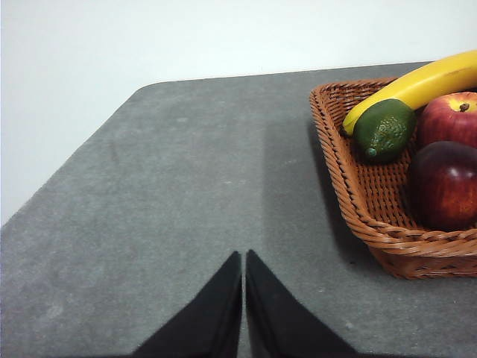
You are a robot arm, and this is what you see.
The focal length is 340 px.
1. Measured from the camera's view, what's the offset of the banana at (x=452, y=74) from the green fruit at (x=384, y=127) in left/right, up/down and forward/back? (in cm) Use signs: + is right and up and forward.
(+8.9, +6.3, +3.7)
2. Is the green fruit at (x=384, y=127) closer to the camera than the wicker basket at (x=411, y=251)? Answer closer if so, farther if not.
farther
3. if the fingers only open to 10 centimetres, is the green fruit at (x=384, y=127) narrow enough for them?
yes
